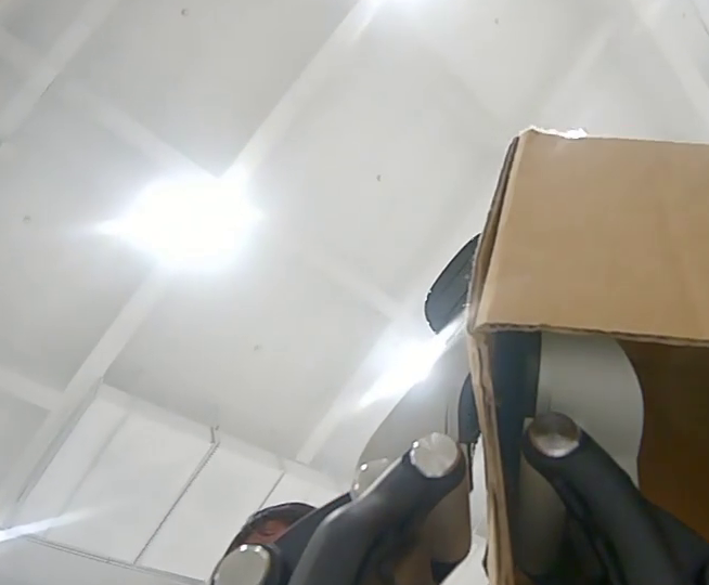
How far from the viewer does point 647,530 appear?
0.063 meters

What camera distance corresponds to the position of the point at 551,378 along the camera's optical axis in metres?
0.088

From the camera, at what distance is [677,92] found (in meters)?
3.446

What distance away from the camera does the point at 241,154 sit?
3.456m

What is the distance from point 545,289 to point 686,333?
24mm

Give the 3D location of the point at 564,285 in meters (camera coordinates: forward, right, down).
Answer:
(0.085, 0.036, -0.001)

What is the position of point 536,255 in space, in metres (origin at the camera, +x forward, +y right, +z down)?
(0.093, 0.034, -0.007)

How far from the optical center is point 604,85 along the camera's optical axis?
3449 millimetres

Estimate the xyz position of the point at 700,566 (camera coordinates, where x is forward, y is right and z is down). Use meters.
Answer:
(0.061, 0.047, 0.038)

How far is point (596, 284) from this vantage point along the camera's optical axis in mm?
83

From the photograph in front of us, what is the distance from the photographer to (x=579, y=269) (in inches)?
3.44

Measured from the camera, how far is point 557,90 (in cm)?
345.8

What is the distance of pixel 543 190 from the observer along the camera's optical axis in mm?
113
